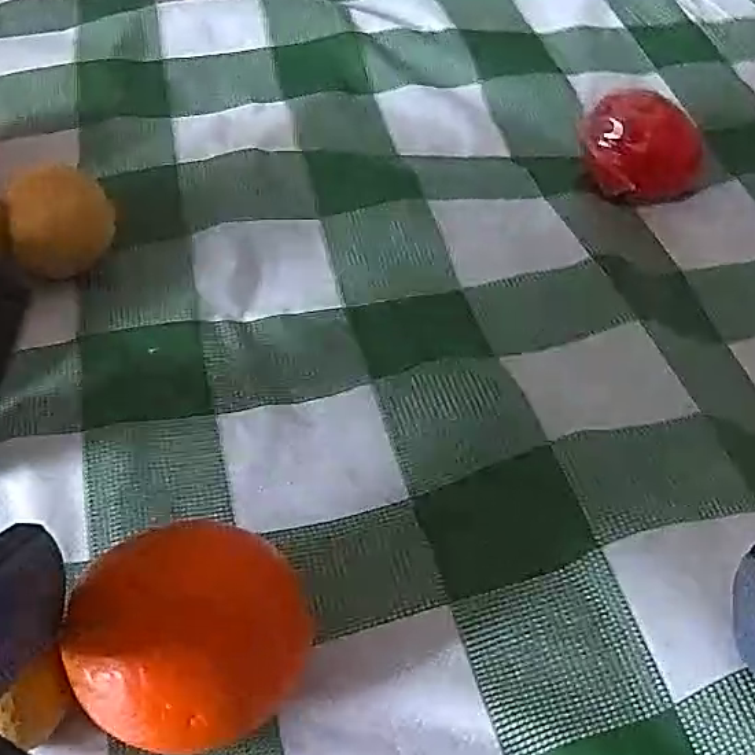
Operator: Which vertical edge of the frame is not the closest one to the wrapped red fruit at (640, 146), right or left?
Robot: left
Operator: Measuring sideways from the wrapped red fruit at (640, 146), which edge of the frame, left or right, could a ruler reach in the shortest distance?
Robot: right
